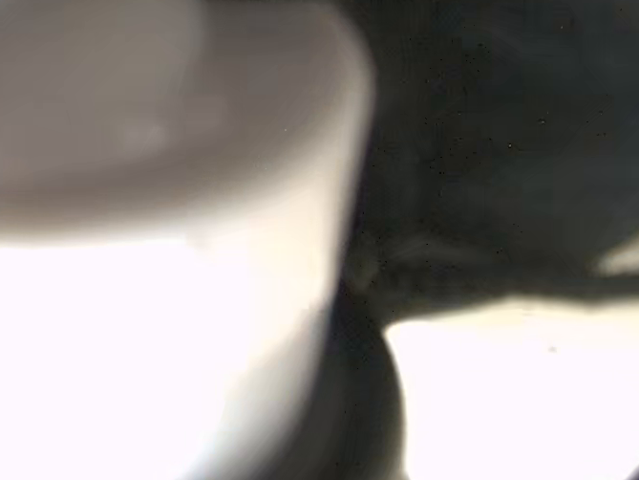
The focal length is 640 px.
The distance between the lens and the spot at pixel (113, 429) is 4.4 cm.
The range from the camera to the spot at pixel (575, 375) is 19.4 cm.
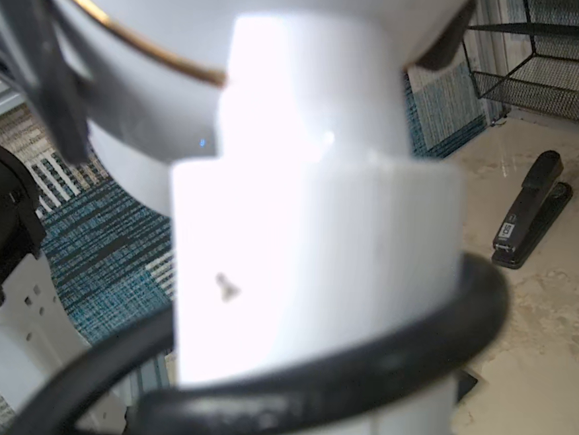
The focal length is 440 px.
The distance between the lens and the spot at pixel (514, 361) is 44.8 cm.
The range from the camera to the spot at pixel (34, 316) is 32.8 cm.
